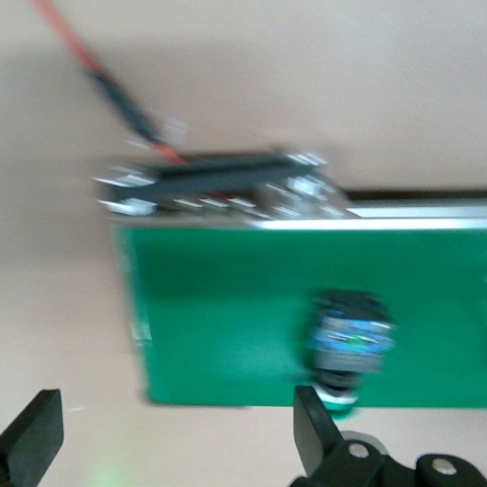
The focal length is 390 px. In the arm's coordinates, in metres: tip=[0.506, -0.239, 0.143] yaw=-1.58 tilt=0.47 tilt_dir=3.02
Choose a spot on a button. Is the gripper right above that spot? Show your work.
Button: pixel (349, 340)
Going straight down, the gripper lands at: (194, 280)
Gap right in the image ≈ 0.093 m
Gap up in the image ≈ -0.034 m
Image right, in the arm's axes = (cos(yaw), sin(yaw)) = (cos(-1.58), sin(-1.58)) = (-0.009, -1.000)
Image up, in the arm's axes = (-sin(yaw), cos(yaw)) = (1.000, -0.009)
Move = gap right × image right + gap up × image up = 0.093 × (-0.009, -1.000) + (-0.034) × (1.000, -0.009) = (-0.035, -0.093) m
Target = tip + move = (0.506, -0.239) + (-0.035, -0.093) = (0.471, -0.332) m
Distance to move = √((-0.035)² + (-0.093)²) = 0.099 m
Lined up (within 0.02 m)? 0.099 ≥ 0.02, so no
